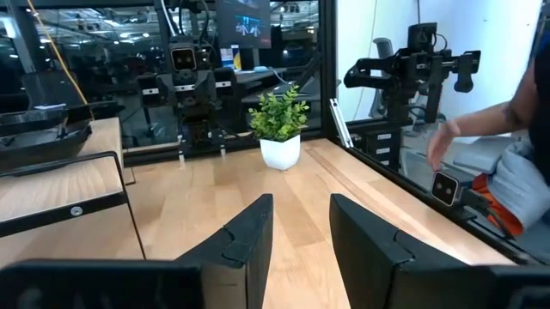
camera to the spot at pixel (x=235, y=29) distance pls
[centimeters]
131.3 cm.
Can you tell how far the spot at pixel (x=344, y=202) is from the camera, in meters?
0.095 m.
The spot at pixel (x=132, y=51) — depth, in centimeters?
327.9 cm.
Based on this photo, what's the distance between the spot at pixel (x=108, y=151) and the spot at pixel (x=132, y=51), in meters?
3.546 m.
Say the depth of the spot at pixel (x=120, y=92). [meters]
3.360 m.
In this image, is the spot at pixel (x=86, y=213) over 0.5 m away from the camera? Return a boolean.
False
